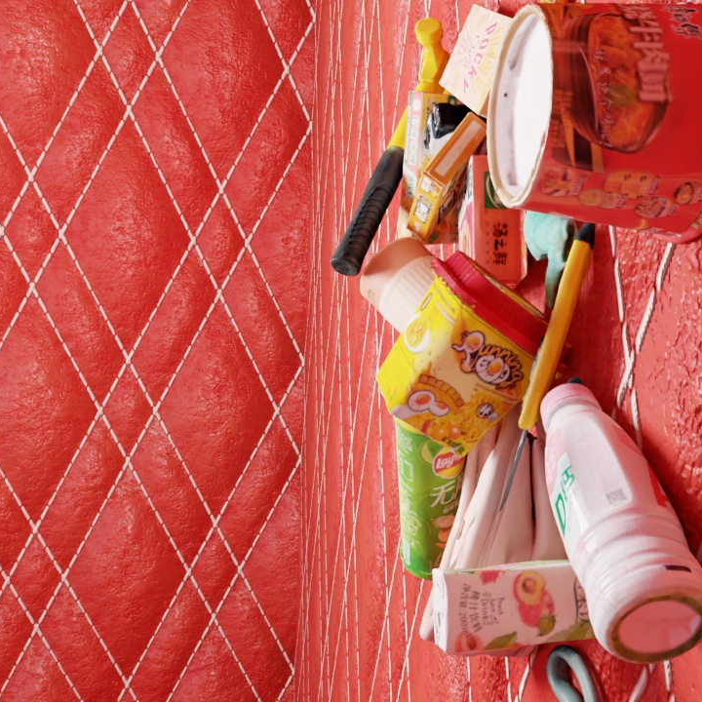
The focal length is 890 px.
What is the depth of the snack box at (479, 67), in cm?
82.7
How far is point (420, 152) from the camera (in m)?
0.926
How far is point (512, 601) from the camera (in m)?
0.569
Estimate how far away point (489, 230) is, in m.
0.769
